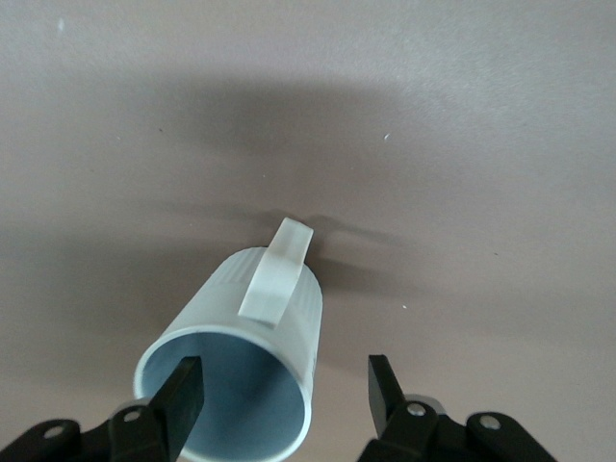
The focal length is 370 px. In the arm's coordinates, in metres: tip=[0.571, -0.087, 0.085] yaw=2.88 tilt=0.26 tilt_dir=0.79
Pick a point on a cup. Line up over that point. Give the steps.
Cup: at (261, 337)
Spot straight below the gripper: (309, 280)
Error right in the picture ≈ -0.004 m
Error up in the picture ≈ 0.028 m (measured parallel to the ground, though from here the point appears below the landing spot)
Picture right, in the arm's axes = (cos(yaw), sin(yaw)) = (cos(2.88), sin(2.88)) = (-0.966, 0.259)
Picture up, in the arm's axes = (-sin(yaw), cos(yaw)) = (-0.259, -0.966)
Move = error right × picture right + error up × picture up = -0.004 × (-0.966, 0.259) + 0.028 × (-0.259, -0.966) = (-0.003, -0.028) m
New position = tip + move = (0.571, -0.087) + (-0.003, -0.028) = (0.568, -0.115) m
Distance to move = √((-0.003)² + (-0.028)²) = 0.028 m
Lined up before the move (within 0.02 m)? 0.028 ≥ 0.02, so no
